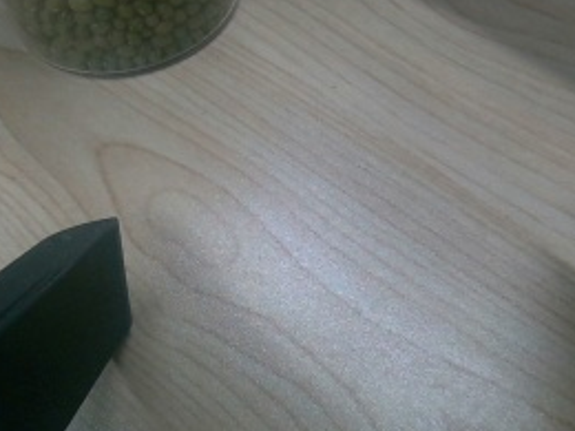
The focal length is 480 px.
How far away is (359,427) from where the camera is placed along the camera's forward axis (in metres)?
0.08

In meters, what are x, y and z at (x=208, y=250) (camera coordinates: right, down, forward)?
(-0.015, 0.007, 0.092)

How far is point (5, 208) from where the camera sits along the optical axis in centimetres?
9.8

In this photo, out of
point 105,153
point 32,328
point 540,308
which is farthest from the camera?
point 105,153

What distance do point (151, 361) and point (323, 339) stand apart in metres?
0.03

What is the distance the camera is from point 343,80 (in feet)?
0.36

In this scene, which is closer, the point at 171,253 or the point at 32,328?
the point at 32,328

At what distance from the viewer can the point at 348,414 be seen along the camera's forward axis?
0.08m

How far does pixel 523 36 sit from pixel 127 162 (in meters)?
0.10

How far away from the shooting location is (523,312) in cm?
8.3

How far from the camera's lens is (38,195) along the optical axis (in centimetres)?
9.9

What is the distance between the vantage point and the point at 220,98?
10.8 centimetres

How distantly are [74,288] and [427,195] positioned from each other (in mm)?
65

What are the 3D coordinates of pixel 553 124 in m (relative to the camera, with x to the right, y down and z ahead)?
(0.058, -0.020, 0.100)

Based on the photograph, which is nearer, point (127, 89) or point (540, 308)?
point (540, 308)

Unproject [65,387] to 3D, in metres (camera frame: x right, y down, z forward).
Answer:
(-0.029, 0.023, 0.065)

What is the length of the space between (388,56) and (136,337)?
81mm

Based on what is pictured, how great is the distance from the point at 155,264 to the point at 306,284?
2.8cm

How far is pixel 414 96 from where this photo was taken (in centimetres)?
10.6

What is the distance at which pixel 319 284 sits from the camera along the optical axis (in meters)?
0.09

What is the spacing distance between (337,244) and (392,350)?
2.2cm

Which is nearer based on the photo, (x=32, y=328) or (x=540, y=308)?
(x=32, y=328)

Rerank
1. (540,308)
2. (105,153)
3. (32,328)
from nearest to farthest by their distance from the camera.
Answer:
(32,328)
(540,308)
(105,153)
